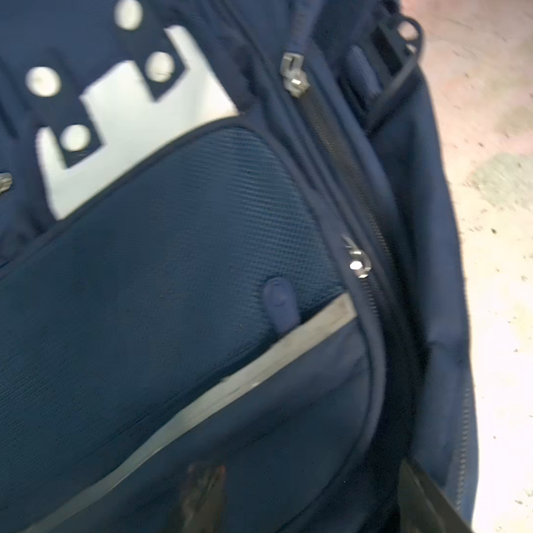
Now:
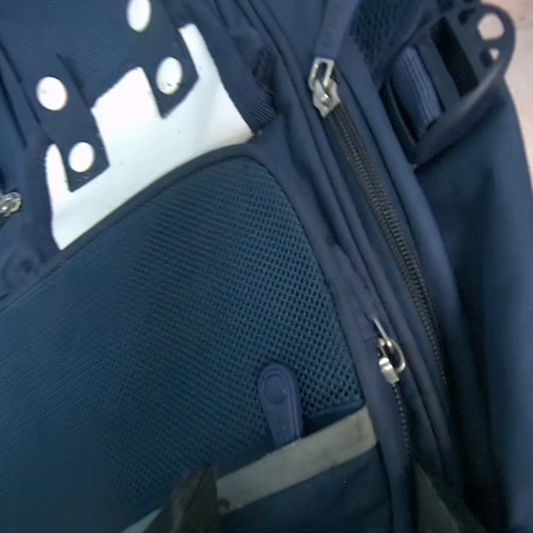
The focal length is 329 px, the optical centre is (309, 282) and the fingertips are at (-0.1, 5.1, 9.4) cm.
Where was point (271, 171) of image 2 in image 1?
[260, 135]
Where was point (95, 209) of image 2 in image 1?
[93, 182]
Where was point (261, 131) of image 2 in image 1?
[245, 110]
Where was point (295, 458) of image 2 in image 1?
[297, 339]
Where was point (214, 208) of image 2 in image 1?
[211, 167]
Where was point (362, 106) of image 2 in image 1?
[324, 88]
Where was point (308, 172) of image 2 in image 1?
[284, 138]
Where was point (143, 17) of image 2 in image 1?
[133, 18]
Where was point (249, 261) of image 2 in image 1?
[245, 205]
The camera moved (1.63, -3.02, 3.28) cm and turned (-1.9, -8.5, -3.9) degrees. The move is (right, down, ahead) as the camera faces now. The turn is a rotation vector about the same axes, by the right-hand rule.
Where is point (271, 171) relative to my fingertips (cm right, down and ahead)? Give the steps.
Same point in image 1: (260, 135)
Lens distortion: small, but non-square pixels can throw off triangulation
Depth by eye ~ 9.5 cm
Right of the camera ~ -1.1 cm
Down from the camera ~ -3.0 cm
From the fingertips = (right, down, depth) - fingertips = (-1.1, -3.0, 9.5) - (-0.1, 5.1, 9.4) = (-1.0, -8.1, 0.1) cm
Between the fingers? no
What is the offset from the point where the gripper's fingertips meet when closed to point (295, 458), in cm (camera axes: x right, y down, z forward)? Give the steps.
Same point in image 1: (297, 339)
Lens distortion: small
With the camera's turn undone = (297, 339) rotated by (1.9, 8.5, 3.9) degrees = (342, 329)
Shift in y = 329 - 458 = -129 px
Pixels from centre = 329 - 282 = 47 px
Depth = (focal length * move down - pixels from centre * move ahead) / shift = (329 * (-3.02) - 47 * 3.28) / (-129) = (-993.58 - 154.16) / (-129) = -1147.74 / (-129) = 8.9 cm
Right of the camera ~ -0.4 cm
Down from the camera ~ 4.4 cm
From the fingertips = (right, down, depth) - fingertips = (-0.4, 4.4, 8.9) - (-0.1, 5.1, 9.4) = (-0.3, -0.7, -0.5) cm
Between the fingers? yes
